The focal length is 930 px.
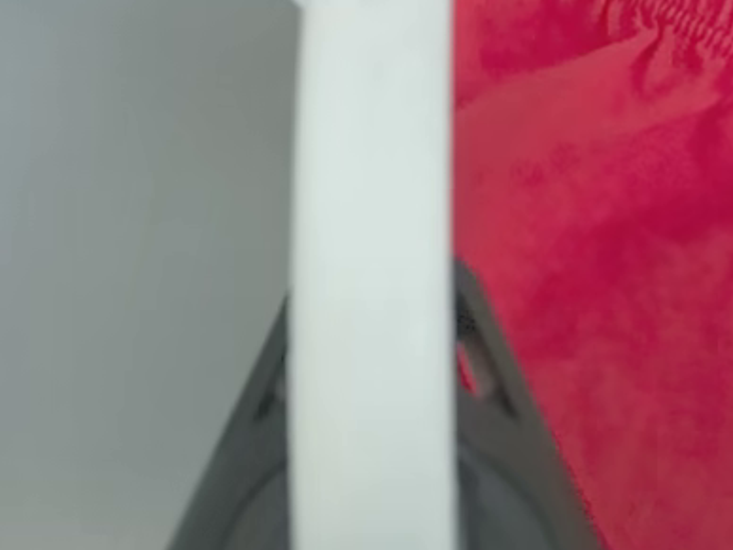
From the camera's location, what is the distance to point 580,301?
0.529ft

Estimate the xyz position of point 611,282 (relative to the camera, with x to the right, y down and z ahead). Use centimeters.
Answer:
(4.3, 0.1, 16.2)

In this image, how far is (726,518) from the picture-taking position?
0.477 feet

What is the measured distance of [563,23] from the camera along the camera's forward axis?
0.174 meters

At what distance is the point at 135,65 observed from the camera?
0.214 metres

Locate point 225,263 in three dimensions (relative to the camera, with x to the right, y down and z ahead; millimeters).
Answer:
(-33, -3, 216)

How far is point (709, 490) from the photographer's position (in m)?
0.148

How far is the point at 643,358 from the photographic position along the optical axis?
15.8 centimetres

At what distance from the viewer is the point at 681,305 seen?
0.159 metres

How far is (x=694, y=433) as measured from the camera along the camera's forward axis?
15.1cm

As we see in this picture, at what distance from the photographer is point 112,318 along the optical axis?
0.698 feet
